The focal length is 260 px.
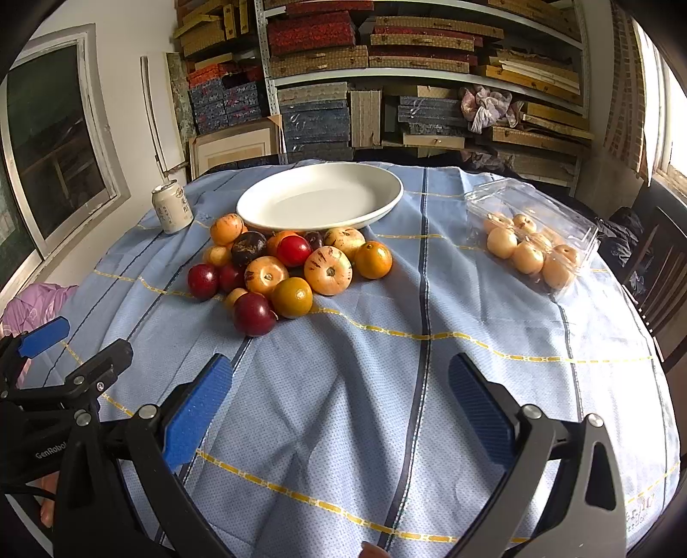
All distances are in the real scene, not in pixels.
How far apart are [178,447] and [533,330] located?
28.1cm

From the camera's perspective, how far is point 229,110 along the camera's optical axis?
1.30 metres

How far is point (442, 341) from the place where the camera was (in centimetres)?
20.6

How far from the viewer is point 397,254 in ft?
0.96

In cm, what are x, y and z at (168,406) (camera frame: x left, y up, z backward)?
(5.6, -4.1, -6.6)

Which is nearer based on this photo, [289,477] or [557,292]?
[289,477]

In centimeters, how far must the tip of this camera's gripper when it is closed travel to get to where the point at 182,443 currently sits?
8.6

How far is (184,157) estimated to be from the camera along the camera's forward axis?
54.70 inches

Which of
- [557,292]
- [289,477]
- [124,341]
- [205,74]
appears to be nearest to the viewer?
[124,341]

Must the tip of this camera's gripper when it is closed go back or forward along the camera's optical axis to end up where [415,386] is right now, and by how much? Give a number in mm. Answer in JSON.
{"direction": "forward", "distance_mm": 55}

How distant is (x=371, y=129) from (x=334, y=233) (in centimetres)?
130.0

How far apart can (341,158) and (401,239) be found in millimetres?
1278

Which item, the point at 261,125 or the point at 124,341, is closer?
the point at 124,341

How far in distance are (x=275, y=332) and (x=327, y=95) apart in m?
1.42

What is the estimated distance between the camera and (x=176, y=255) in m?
0.36

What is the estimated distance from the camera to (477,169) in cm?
124.1

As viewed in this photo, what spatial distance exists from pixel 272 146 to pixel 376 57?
2.501 feet

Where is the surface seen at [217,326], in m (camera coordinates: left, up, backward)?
(0.124, -0.045, -0.245)

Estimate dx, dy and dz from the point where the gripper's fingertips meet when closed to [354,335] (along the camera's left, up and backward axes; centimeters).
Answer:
(-1.1, -0.8, -9.1)

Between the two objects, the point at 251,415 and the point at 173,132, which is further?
the point at 173,132

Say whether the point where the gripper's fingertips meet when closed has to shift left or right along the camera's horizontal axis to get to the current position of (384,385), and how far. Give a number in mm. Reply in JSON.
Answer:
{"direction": "right", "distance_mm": 32}

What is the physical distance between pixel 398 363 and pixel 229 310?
166 mm

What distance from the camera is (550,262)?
9.11 inches

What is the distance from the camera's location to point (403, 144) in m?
1.27

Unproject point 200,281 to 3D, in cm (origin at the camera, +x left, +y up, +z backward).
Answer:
(15.1, 0.1, -25.7)

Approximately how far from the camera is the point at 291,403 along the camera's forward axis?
183 millimetres

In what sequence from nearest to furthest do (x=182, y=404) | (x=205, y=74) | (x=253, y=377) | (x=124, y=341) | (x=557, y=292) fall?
(x=182, y=404), (x=124, y=341), (x=253, y=377), (x=557, y=292), (x=205, y=74)
